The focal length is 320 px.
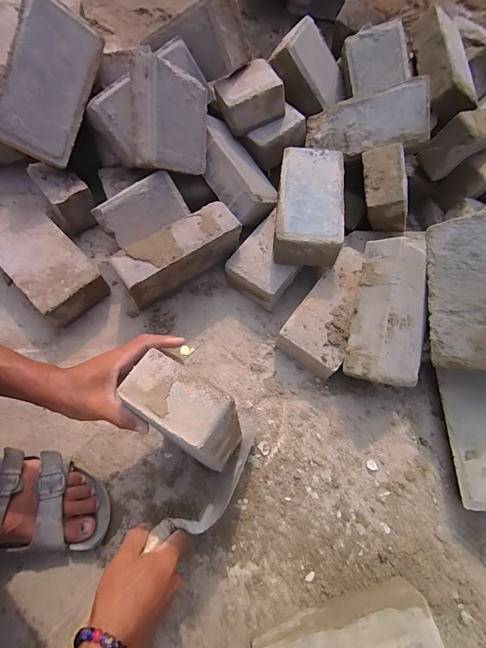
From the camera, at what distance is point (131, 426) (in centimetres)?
33.5

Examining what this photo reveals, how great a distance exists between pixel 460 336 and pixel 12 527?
2.039 ft

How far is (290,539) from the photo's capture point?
0.447m

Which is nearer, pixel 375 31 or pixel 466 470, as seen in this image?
pixel 466 470

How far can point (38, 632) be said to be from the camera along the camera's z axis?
0.389 meters

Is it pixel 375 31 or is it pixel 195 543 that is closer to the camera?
pixel 195 543

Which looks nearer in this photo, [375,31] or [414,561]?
[414,561]

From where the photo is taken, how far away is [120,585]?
309 millimetres

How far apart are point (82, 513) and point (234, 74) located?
75.1cm

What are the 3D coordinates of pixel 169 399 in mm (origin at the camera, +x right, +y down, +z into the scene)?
(-71, 74, 310)

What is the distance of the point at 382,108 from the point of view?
1.801 ft

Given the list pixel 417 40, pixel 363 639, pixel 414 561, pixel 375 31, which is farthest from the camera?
pixel 417 40

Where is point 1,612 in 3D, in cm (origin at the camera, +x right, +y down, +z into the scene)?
(-29.7, 35.5, 39.2)

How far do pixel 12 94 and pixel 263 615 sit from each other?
795 millimetres

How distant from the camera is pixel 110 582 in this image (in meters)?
0.311

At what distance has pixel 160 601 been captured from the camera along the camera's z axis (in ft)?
1.043

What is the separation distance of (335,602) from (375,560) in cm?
7.6

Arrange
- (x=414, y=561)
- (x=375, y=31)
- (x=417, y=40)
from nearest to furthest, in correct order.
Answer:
(x=414, y=561)
(x=375, y=31)
(x=417, y=40)

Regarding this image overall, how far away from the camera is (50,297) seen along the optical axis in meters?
0.484

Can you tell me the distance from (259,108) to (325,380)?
1.608 ft

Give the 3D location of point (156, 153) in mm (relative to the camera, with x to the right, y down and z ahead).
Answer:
(-134, -264, 494)

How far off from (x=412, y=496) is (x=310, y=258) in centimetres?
38.9

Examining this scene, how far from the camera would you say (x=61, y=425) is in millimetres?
486
